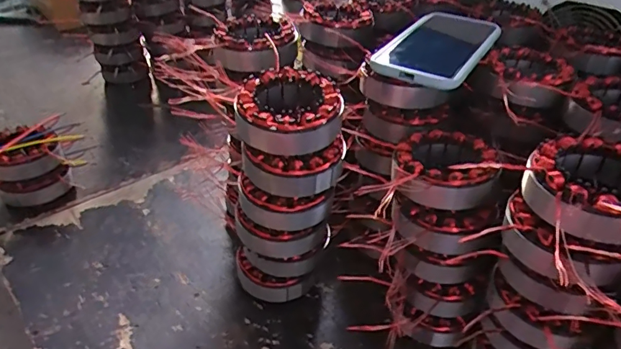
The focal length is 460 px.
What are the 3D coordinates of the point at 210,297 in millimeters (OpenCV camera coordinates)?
(-107, 132, 496)

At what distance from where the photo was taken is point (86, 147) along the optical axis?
2.098 ft

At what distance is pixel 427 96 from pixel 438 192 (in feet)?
0.34

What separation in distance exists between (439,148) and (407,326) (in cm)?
17.4

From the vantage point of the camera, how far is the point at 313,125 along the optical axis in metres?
0.35

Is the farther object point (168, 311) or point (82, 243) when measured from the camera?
point (82, 243)

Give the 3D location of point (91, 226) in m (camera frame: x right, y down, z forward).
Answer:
(-0.272, 0.064, 0.574)

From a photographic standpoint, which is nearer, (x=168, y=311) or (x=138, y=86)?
(x=168, y=311)

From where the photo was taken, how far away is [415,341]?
456 mm

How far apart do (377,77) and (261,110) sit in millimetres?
127

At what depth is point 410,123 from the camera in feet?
1.45

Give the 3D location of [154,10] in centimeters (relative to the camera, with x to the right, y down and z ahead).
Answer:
(-29.2, -30.6, 86.6)

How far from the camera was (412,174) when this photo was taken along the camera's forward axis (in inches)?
14.57

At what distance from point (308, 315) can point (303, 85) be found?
23.7 centimetres

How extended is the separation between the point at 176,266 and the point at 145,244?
5.8 cm

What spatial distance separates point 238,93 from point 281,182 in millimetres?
80

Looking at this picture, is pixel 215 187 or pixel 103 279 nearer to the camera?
pixel 103 279

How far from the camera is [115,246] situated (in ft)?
1.79

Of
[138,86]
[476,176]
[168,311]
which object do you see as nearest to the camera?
[476,176]

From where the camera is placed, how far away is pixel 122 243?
21.72 inches

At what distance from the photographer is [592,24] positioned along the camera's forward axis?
55.5 cm

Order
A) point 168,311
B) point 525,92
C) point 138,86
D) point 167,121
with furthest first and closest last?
point 138,86 → point 167,121 → point 168,311 → point 525,92

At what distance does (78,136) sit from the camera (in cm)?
63.4
